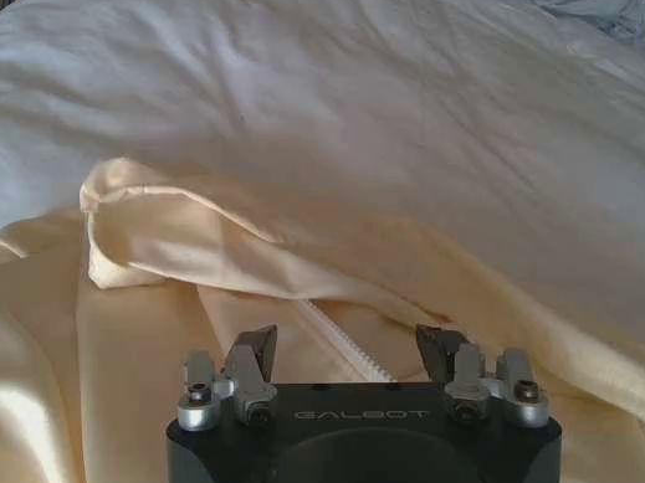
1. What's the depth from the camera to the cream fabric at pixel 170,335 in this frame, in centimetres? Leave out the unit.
23
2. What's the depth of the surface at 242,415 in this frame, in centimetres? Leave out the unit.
13
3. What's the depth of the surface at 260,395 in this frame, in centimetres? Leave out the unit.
13
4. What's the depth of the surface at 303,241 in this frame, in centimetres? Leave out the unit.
30
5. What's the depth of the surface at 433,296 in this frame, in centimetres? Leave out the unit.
32
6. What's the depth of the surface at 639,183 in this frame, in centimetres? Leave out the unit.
61
